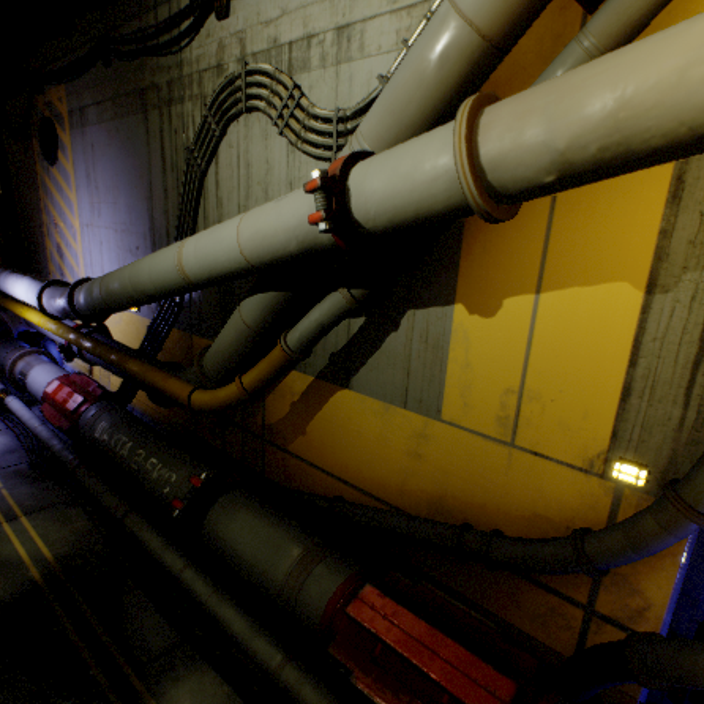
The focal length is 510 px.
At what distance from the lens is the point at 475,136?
257 cm

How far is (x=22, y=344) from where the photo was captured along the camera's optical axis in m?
10.4

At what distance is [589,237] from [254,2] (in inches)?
163

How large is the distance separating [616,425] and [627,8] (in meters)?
2.38

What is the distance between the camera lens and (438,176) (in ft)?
8.96

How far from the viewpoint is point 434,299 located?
4.29 metres

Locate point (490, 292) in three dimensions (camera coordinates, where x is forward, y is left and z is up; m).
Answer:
(3.95, -1.04, 0.44)

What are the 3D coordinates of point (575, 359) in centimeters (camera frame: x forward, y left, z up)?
(359, -153, -6)

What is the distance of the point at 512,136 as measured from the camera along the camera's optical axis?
96.1 inches

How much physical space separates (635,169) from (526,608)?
3399 millimetres

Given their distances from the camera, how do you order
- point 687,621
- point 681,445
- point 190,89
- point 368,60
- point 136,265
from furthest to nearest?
point 190,89, point 136,265, point 368,60, point 687,621, point 681,445

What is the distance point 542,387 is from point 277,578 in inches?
107

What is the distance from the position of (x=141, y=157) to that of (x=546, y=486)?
6.83 meters

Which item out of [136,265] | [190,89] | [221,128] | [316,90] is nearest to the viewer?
[316,90]

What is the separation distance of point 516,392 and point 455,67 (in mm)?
2234

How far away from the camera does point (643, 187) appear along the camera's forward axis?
3.20 m

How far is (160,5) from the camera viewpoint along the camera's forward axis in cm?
636

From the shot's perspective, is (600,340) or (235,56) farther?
(235,56)

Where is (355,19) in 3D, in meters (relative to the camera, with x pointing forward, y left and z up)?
(4.43, -0.02, 2.77)

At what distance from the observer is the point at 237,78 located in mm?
5471

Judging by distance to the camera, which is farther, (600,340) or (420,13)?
(420,13)

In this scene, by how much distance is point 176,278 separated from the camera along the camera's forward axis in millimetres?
4801

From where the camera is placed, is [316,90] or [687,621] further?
[316,90]
